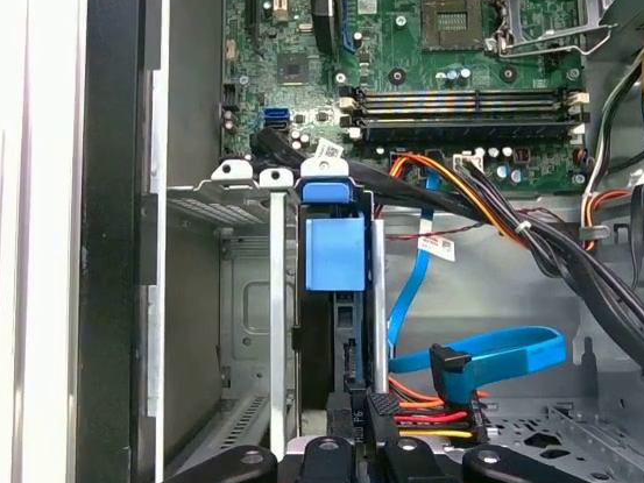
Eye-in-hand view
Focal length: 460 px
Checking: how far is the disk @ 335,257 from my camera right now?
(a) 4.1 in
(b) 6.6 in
b

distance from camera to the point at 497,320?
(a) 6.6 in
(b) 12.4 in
b

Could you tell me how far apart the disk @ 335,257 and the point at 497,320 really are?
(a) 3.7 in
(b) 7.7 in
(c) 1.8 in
b

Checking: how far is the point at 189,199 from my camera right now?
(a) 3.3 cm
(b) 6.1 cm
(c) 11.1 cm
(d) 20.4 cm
d

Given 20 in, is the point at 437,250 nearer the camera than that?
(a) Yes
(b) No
a

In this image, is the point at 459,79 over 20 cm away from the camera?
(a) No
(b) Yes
b

